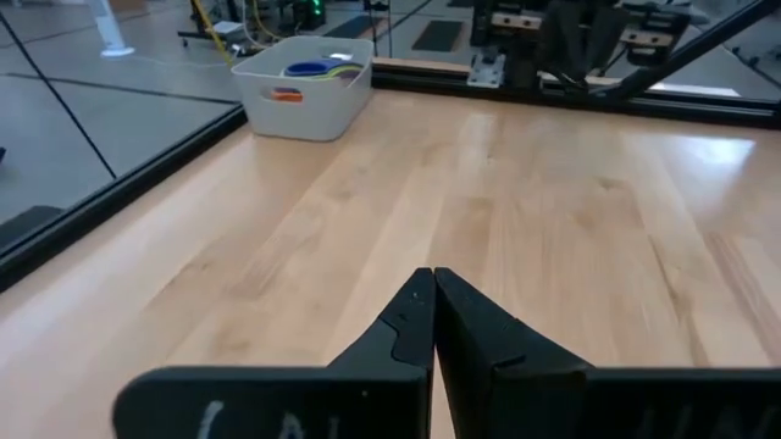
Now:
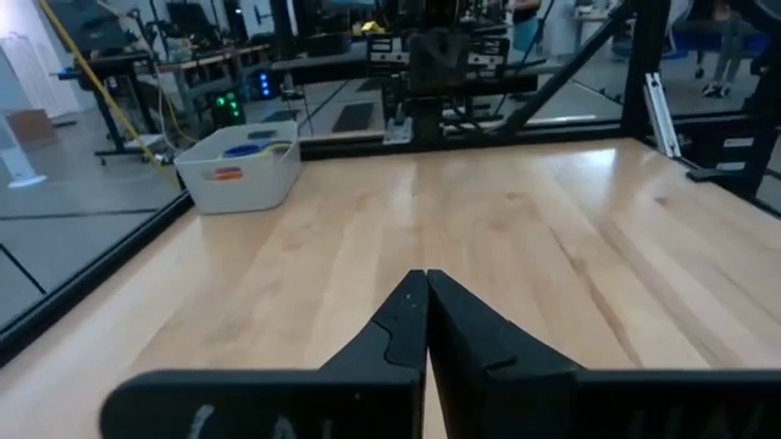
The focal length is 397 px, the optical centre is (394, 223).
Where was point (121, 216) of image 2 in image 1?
[194, 103]
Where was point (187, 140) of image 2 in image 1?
[265, 34]
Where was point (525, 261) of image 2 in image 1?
[610, 278]
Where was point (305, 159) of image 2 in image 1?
[376, 86]
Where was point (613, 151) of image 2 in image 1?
[752, 146]
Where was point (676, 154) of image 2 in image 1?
out of view
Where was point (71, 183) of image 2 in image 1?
[154, 60]
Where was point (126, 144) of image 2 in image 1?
[207, 28]
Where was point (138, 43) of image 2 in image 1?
out of view
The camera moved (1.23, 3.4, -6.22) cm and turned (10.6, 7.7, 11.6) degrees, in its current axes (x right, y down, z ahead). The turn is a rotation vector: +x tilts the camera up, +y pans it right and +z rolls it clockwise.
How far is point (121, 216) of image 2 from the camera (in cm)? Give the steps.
Match in image 1: (194, 103)
Lens distortion: small
Without the rotation = (194, 103) rotated by (-10.6, -7.7, -11.6) degrees = (115, 223)
Disparity in y = 223 − 216 = 7 px, too small to triangulate
Depth by eye ≈ 280.7 cm
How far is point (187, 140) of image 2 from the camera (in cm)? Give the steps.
Match in image 1: (265, 34)
Lens distortion: small
Without the rotation = (265, 34) rotated by (-10.6, -7.7, -11.6) degrees = (185, 143)
Disparity in y = 143 − 140 = 3 px, too small to triangulate
Depth by eye ≈ 410.3 cm
